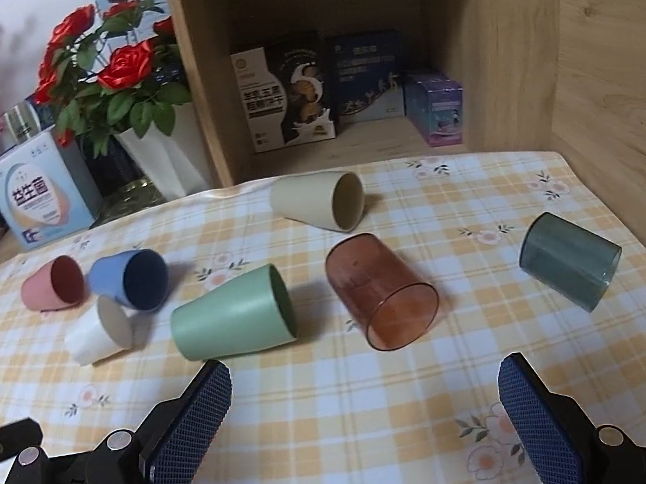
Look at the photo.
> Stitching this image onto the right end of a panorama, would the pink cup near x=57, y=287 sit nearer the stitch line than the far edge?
yes
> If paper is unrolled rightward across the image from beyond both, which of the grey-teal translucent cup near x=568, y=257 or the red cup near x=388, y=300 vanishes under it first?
the red cup
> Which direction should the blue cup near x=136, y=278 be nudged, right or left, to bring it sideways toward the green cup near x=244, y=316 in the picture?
right
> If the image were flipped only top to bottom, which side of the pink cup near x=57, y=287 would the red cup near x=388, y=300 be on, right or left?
right
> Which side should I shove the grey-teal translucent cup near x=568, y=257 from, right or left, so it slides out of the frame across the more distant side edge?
right
